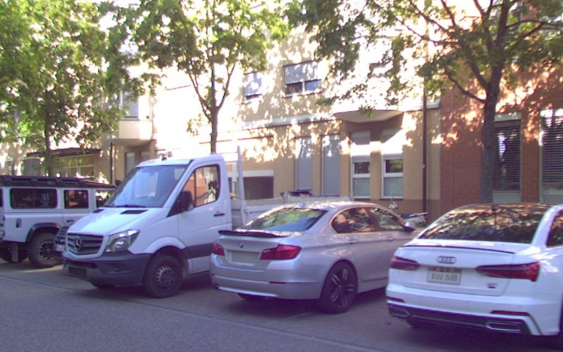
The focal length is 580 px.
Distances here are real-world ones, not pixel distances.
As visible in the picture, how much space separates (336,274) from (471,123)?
12185 mm

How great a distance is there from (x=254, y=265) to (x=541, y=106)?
12.7 m

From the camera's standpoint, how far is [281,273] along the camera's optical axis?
731 centimetres

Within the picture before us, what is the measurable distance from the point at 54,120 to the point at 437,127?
17.0m

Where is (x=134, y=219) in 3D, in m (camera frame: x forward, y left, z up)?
(9.12, 2.28, -0.66)

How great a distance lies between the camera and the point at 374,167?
20.9m

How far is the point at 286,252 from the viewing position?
7471 mm

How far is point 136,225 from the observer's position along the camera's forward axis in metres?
8.96

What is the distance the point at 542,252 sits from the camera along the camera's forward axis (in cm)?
558

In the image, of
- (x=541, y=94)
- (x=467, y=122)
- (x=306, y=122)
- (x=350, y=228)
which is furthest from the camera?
(x=306, y=122)

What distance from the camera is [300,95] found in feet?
77.2

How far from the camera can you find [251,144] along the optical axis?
2541 centimetres

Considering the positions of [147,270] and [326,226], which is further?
[147,270]

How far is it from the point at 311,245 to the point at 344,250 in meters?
0.68

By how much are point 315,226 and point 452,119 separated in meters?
12.4

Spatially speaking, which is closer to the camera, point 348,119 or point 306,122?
point 348,119

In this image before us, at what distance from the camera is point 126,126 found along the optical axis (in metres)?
29.6

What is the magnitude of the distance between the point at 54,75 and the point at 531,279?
2517cm

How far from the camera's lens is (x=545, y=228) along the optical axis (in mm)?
5971

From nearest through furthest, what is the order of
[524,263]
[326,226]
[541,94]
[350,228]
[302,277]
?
[524,263]
[302,277]
[326,226]
[350,228]
[541,94]

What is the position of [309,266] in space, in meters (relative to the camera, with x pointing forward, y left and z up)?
(7.42, -0.36, -1.12)

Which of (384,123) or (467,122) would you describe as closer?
(467,122)

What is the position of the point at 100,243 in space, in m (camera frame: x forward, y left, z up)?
(9.02, 2.78, -1.01)
